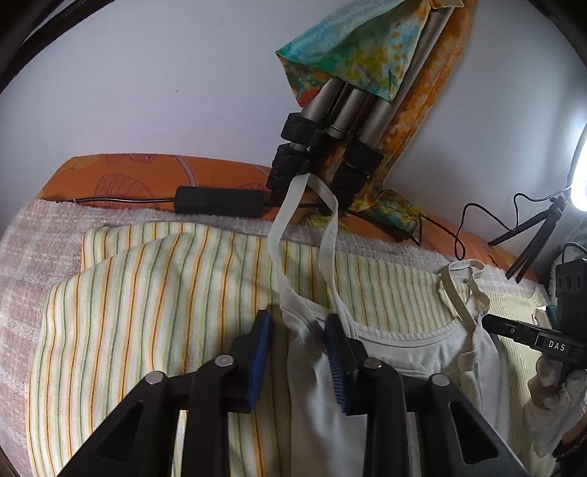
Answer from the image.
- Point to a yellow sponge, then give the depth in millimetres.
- There isn't a yellow sponge in this view.
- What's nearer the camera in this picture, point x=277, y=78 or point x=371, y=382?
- point x=371, y=382
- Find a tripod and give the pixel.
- x=363, y=157
